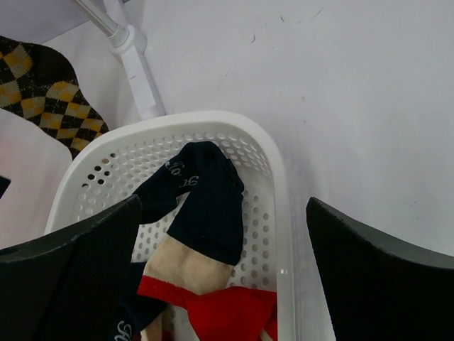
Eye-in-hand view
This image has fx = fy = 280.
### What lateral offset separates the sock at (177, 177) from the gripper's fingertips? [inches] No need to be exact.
2 in left.

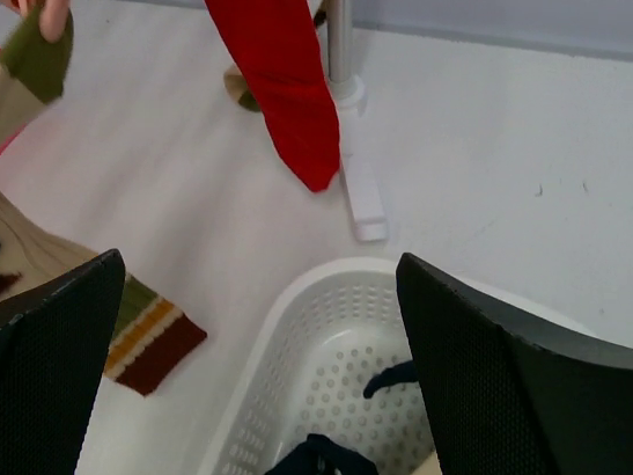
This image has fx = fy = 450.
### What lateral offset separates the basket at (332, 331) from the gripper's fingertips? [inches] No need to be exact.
2 in right.

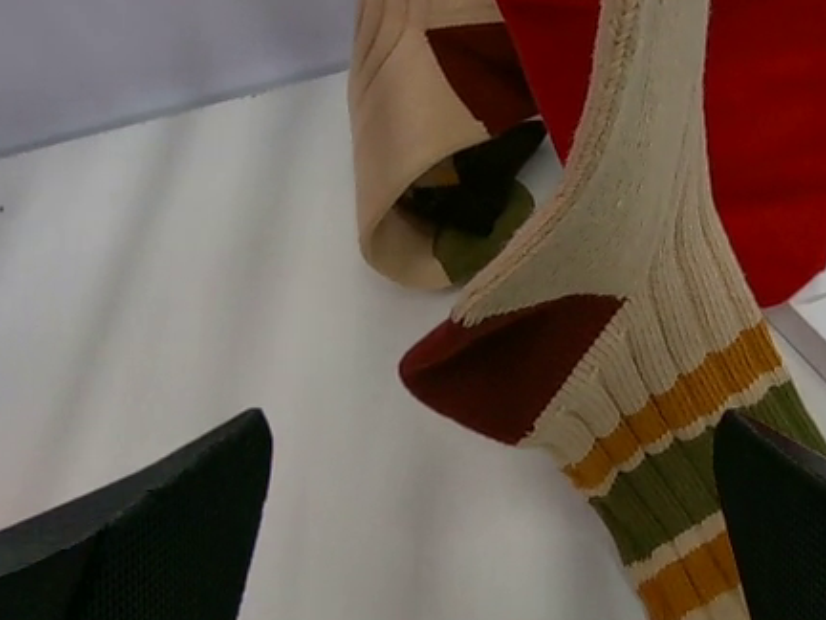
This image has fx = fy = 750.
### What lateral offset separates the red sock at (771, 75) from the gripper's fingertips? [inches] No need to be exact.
3 in right.

